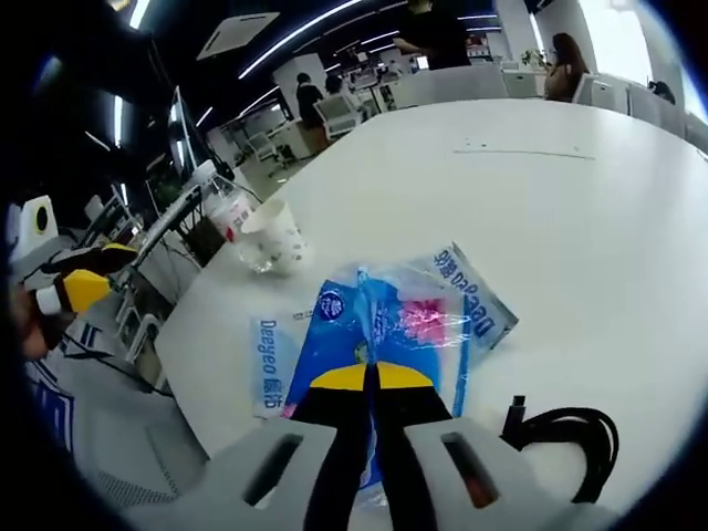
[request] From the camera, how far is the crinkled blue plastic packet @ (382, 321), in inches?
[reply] 4.8 in.
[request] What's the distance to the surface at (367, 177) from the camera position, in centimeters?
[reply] 42.3 cm.
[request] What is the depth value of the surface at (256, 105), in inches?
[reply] 152.1 in.
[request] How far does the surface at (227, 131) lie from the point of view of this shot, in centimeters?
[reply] 392.0 cm.
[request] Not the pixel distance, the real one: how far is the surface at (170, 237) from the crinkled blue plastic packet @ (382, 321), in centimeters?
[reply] 179.5 cm.
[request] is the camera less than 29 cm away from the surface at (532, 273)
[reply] Yes.
